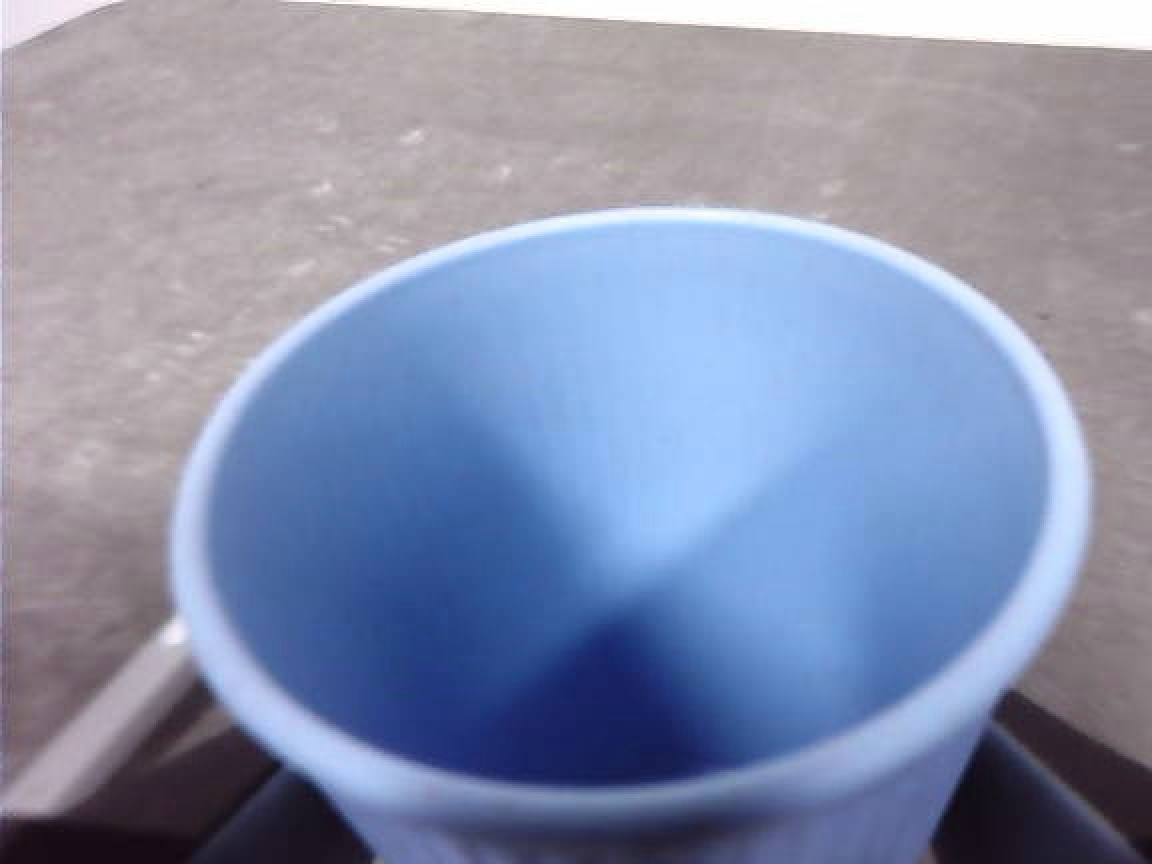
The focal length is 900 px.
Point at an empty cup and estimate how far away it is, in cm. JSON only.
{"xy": [629, 521], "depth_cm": 12.9}
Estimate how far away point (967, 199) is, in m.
0.441
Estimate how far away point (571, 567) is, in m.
0.131
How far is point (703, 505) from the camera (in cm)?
12.6
